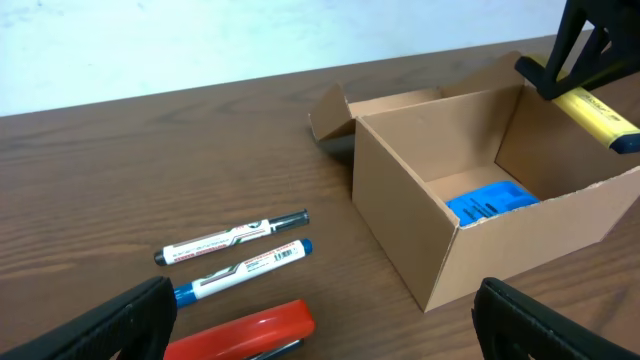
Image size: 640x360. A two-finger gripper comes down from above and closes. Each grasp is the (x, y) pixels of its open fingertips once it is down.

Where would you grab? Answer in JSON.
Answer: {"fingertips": [[245, 257], [257, 290]]}

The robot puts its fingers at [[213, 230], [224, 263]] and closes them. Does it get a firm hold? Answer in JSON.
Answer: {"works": true}

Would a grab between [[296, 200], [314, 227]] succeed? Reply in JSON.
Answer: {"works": false, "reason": "off_balance"}

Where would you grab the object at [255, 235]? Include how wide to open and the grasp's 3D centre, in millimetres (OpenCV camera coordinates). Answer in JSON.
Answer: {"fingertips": [[228, 225], [239, 258]], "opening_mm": 43, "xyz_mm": [-81, 56, 299]}

